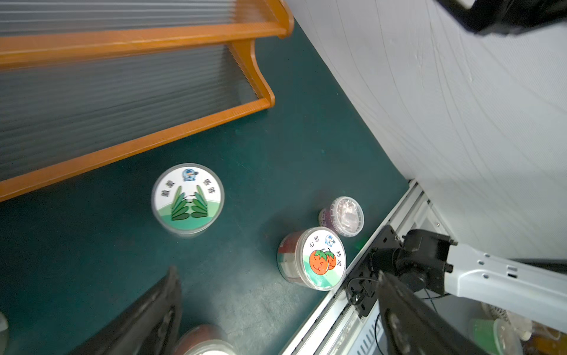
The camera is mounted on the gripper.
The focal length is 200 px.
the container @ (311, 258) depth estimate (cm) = 29.1
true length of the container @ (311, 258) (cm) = 11.2
